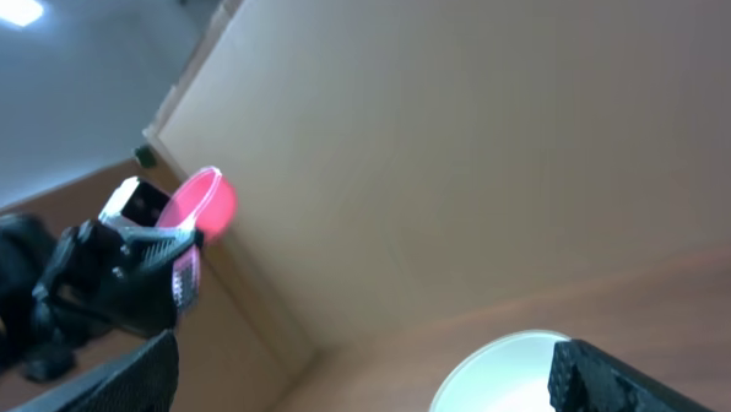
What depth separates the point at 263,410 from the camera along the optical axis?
0.988m

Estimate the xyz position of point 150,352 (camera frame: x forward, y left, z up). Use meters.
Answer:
(0.083, 0.045, -0.031)

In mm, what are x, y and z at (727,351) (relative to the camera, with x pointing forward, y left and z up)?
(383, -359, -144)

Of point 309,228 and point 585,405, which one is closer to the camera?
point 585,405

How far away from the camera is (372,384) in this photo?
779 millimetres

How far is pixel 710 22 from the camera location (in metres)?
0.432

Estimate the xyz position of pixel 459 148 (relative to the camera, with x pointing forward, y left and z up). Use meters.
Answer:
(0.653, -0.154, 0.094)

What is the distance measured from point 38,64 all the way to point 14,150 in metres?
0.483

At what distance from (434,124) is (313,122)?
0.841 ft

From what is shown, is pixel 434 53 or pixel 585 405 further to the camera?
pixel 434 53

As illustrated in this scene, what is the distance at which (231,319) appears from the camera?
1.033 meters

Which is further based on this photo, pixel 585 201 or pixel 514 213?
pixel 514 213

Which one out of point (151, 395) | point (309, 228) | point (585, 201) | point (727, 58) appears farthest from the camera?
point (309, 228)

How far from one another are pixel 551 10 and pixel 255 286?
941 millimetres

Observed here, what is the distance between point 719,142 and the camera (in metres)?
0.473

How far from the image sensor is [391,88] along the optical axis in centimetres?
66.7

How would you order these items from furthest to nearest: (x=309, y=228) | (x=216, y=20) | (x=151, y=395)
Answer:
(x=309, y=228), (x=216, y=20), (x=151, y=395)

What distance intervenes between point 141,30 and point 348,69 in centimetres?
226.3

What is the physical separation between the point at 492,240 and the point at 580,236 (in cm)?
14.1

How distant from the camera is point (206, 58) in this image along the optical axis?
0.867 m

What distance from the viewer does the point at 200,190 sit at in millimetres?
375

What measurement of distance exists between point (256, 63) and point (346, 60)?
216 millimetres

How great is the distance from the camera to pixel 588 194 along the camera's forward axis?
0.578 meters
